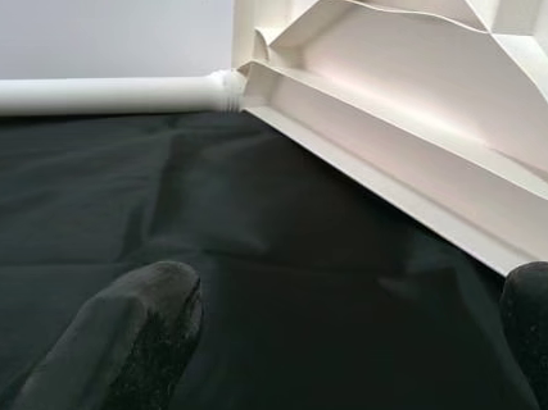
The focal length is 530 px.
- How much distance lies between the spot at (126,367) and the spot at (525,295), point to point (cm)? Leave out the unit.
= 6.5
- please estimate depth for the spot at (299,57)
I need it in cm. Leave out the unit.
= 51.2
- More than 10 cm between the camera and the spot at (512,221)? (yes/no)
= Yes.
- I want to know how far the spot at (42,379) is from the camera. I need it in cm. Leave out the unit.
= 6.4
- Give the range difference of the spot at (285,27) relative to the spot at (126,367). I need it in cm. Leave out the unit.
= 44.6
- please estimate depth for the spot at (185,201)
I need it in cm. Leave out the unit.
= 38.0
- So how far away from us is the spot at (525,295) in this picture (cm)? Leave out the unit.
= 8.7
